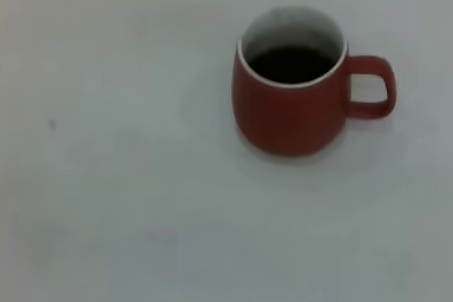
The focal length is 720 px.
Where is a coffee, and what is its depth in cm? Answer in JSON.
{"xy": [286, 65], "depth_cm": 57.0}
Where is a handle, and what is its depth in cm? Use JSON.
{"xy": [359, 65], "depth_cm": 54.6}
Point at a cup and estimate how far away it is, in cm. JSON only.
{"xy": [294, 104], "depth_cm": 51.9}
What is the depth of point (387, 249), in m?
0.541
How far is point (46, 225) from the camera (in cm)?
56.3
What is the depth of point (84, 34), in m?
0.661
